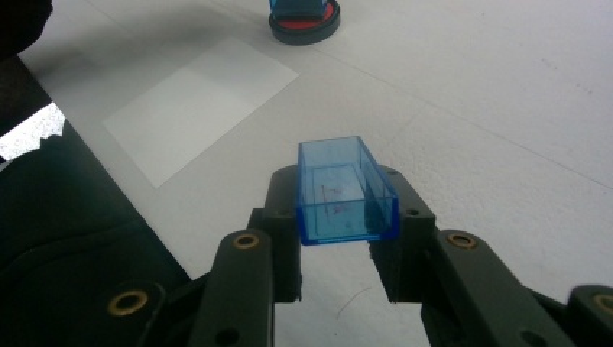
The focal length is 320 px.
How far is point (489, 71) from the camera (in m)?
0.240
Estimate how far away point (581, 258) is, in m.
0.161
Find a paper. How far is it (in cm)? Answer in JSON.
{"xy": [179, 117], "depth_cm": 26.4}
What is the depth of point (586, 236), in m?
0.166
